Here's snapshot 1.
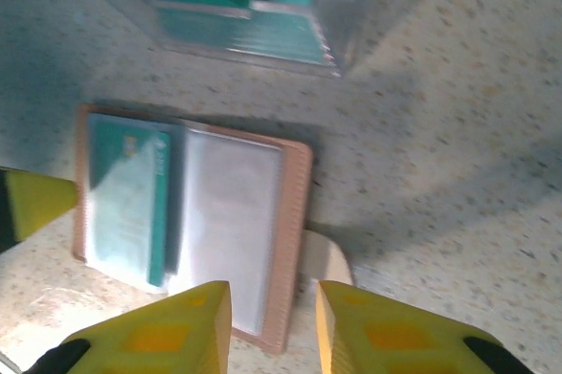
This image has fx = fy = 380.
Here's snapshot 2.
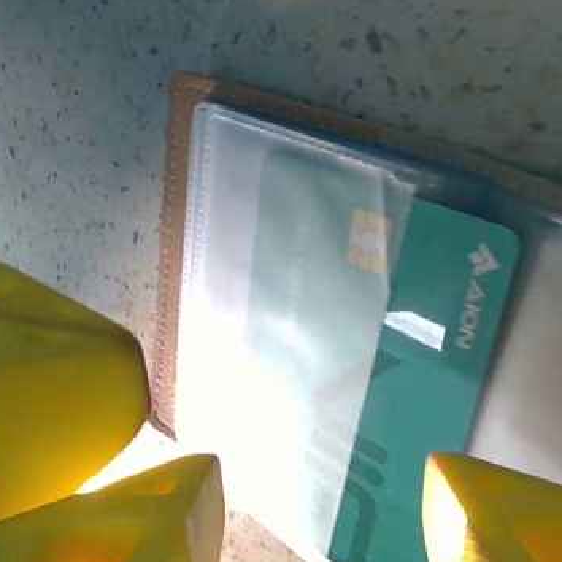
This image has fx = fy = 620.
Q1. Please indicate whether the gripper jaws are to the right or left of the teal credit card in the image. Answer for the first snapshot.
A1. Right.

